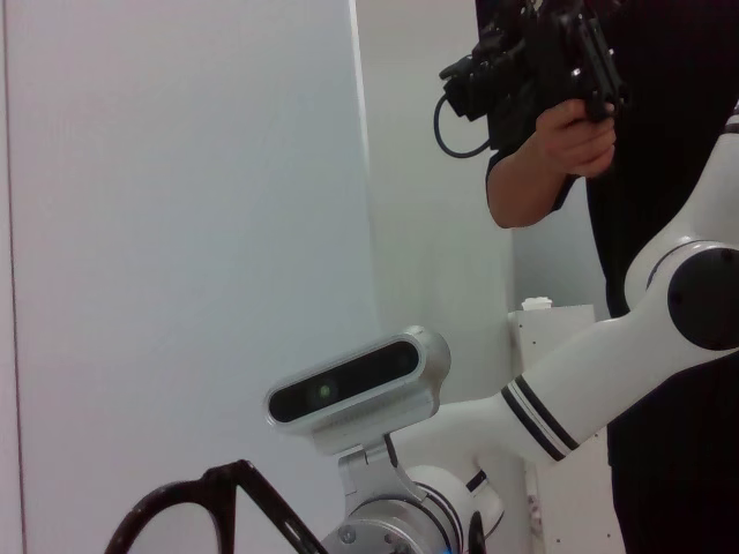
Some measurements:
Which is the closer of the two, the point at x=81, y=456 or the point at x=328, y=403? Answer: The point at x=328, y=403
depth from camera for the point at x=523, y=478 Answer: Approx. 195 cm
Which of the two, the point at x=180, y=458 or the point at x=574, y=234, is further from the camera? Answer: The point at x=574, y=234
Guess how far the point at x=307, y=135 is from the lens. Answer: Approx. 79 cm
